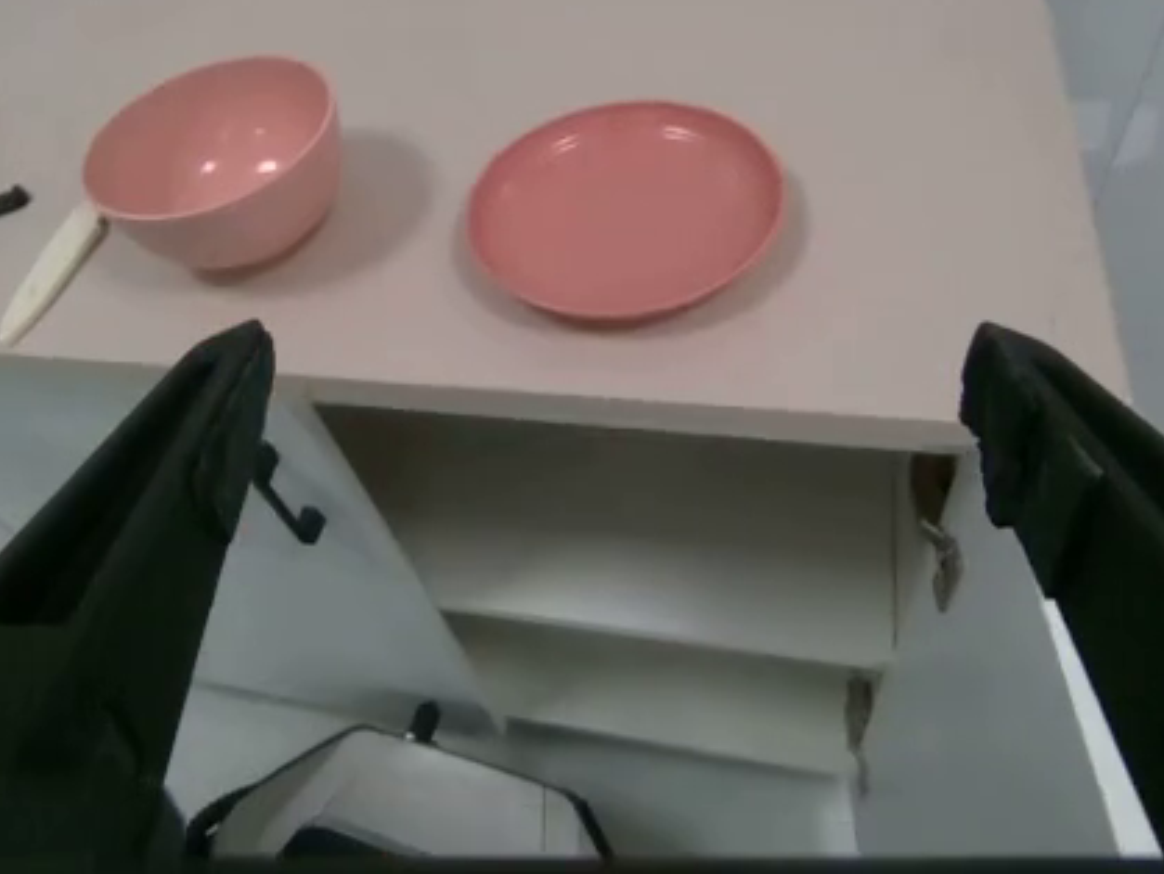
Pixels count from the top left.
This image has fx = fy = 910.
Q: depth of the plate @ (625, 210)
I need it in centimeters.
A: 49.9 cm
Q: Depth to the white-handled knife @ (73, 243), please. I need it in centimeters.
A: 56.2 cm
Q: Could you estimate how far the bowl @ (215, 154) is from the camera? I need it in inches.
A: 21.8 in
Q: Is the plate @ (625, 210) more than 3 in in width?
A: Yes
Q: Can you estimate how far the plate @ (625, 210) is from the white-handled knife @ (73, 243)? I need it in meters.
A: 0.344 m
